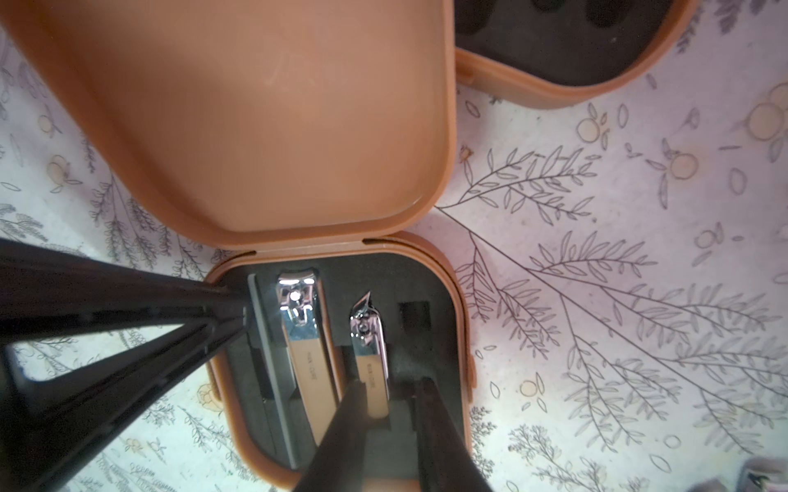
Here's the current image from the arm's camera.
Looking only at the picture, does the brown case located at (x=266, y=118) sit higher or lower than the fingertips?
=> Higher
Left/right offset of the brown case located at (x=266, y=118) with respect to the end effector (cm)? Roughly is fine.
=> Left: 4 centimeters
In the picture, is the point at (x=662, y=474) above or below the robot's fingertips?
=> Below
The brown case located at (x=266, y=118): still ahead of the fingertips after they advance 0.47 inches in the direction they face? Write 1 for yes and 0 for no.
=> 1
